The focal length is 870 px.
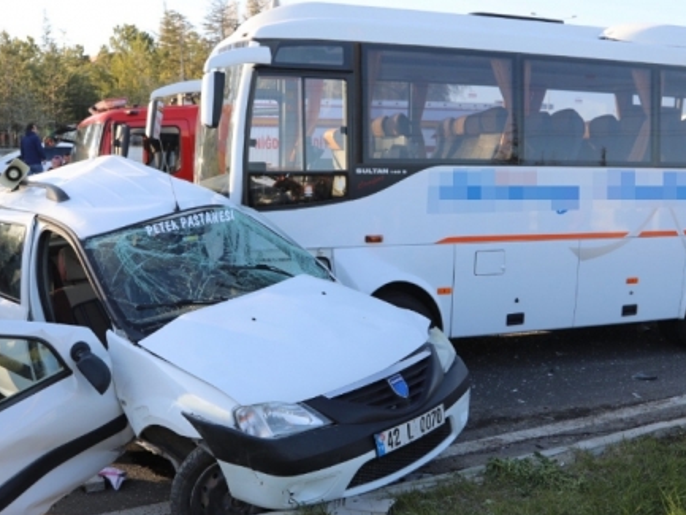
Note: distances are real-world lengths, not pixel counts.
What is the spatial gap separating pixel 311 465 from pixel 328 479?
175mm

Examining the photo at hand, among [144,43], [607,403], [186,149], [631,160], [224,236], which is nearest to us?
[224,236]

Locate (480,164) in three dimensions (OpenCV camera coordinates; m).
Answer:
(1.25, -0.85, 7.83)

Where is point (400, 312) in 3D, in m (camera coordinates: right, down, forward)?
(0.35, 0.34, 5.26)

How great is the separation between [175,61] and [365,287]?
53.4 metres

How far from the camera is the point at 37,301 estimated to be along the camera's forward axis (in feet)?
18.1

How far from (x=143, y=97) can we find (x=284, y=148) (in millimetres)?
49180

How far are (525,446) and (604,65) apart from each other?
4.21m

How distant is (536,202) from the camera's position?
8016 mm

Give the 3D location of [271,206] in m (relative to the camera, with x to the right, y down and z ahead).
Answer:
(-0.59, -0.42, 7.21)

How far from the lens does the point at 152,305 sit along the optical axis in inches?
198

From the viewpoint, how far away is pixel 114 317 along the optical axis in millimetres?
4903

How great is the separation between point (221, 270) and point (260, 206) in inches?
70.1

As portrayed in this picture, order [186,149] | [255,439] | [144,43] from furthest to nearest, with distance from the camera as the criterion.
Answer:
[144,43]
[186,149]
[255,439]

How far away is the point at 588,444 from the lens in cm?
547

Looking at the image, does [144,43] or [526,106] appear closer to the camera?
[526,106]

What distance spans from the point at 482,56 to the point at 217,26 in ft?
178

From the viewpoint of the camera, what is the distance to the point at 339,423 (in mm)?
4174

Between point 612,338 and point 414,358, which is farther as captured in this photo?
point 612,338

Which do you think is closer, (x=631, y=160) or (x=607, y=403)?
(x=607, y=403)

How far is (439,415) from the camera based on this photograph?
4582mm

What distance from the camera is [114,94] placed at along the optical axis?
59337 millimetres

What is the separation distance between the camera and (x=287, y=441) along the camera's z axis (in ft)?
13.3
